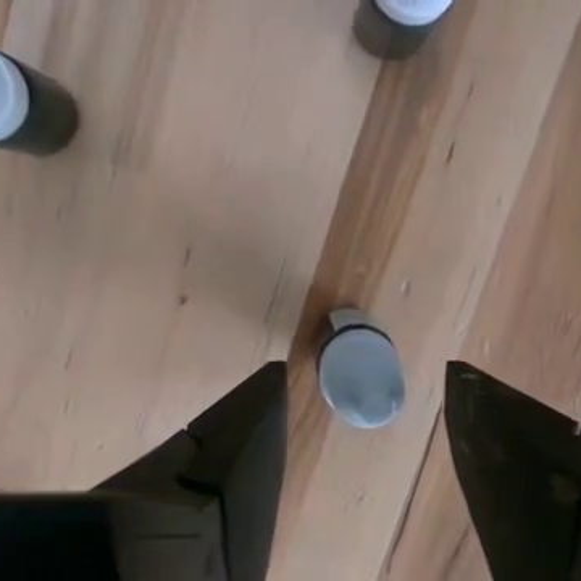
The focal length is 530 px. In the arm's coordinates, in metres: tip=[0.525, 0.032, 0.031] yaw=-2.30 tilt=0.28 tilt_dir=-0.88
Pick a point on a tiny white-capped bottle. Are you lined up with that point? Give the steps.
Tiny white-capped bottle: pixel (357, 365)
Going straight down, the gripper lands at: (373, 381)
Gap right in the image ≈ -0.004 m
Gap up in the image ≈ 0.004 m
Image right, in the arm's axes = (cos(yaw), sin(yaw)) = (cos(-2.30), sin(-2.30)) = (-0.666, -0.746)
Image up, in the arm's axes = (-sin(yaw), cos(yaw)) = (0.746, -0.666)
Move = gap right * image right + gap up * image up = -0.004 * (-0.666, -0.746) + 0.004 * (0.746, -0.666) = (0.006, 0.000) m
New position = tip + move = (0.525, 0.032) + (0.006, 0.000) = (0.531, 0.032) m
Distance to move = sqrt(0.006^2 + 0.000^2) = 0.006 m
Lined up (within 0.02 m)? 0.006 < 0.02, so yes
